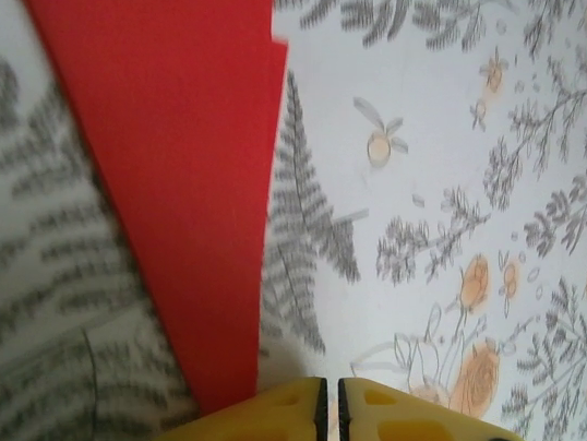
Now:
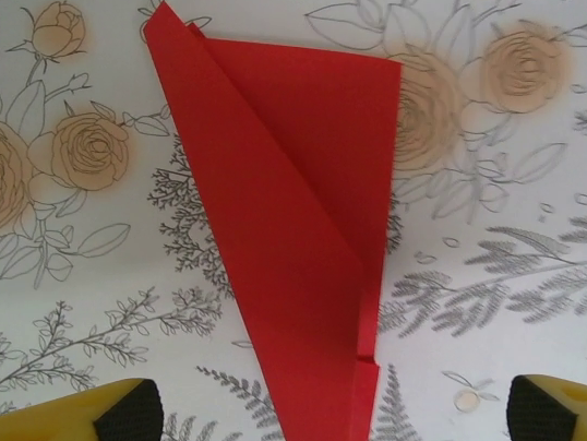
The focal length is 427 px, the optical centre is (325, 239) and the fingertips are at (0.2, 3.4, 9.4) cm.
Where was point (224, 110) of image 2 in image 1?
out of view
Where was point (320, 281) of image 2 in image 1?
out of view
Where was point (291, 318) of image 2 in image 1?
out of view
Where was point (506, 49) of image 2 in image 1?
out of view
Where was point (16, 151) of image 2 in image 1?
out of view
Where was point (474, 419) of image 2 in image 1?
[385, 179]
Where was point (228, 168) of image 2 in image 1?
out of view
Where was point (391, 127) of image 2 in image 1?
out of view
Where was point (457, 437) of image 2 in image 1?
[371, 205]
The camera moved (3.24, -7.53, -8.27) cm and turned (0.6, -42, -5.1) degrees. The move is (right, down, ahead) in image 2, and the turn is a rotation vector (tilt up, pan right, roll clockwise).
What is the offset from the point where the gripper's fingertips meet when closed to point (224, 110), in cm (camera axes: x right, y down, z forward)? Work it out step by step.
In image 1: out of view, so can't triangulate
Depth ≈ 13.4 cm
Right of the camera = (x − centre x) × depth / focal length = (224 − 325) × 13.4 / 427 = -3.2 cm
Down from the camera = (y − centre y) × depth / focal length = (110 − 239) × 13.4 / 427 = -4.0 cm
Offset = (right, down, depth) − fingertips = (-3.2, -4.0, 13.4) − (0.2, 3.4, 9.4) = (-3.4, -7.4, 4.0) cm
Between the fingers? no
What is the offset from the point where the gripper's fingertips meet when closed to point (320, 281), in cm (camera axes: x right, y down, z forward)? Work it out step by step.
In image 1: out of view, so can't triangulate
Depth ≈ 13.8 cm
Right of the camera = (x − centre x) × depth / focal length = (320 − 325) × 13.8 / 427 = -0.2 cm
Down from the camera = (y − centre y) × depth / focal length = (281 − 239) × 13.8 / 427 = 1.4 cm
Offset = (right, down, depth) − fingertips = (-0.2, 1.4, 13.8) − (0.2, 3.4, 9.4) = (-0.4, -2.0, 4.4) cm
Between the fingers? no
